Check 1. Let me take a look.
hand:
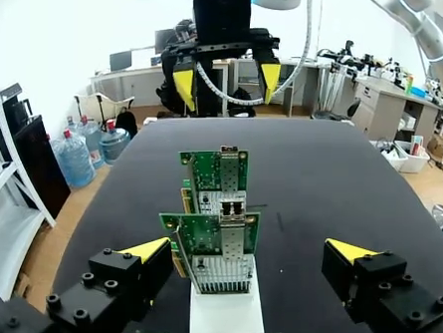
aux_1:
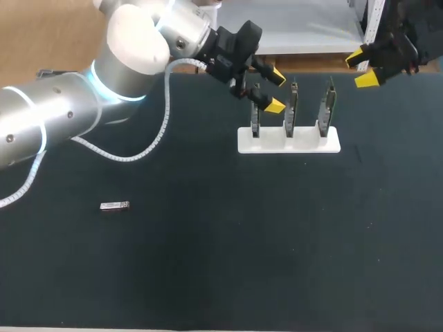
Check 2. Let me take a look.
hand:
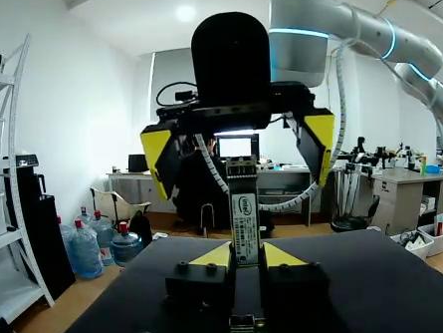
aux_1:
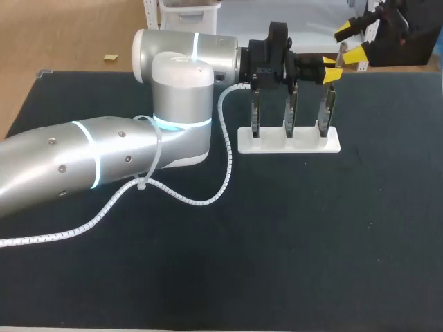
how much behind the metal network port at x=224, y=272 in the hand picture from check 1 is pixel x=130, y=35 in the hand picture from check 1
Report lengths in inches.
90.3
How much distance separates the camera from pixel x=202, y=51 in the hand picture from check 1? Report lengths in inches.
9.0
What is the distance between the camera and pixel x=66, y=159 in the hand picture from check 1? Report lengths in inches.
54.6
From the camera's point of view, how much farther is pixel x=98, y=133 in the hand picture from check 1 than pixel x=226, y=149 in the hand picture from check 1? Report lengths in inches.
57.9
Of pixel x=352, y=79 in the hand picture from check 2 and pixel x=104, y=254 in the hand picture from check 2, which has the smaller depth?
pixel x=104, y=254 in the hand picture from check 2
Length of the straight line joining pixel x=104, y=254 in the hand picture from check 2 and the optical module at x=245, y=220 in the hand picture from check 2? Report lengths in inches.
76.0
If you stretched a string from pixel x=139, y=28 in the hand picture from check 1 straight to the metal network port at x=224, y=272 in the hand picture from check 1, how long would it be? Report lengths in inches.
130.1
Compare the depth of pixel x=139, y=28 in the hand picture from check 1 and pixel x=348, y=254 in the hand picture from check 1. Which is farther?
pixel x=139, y=28 in the hand picture from check 1
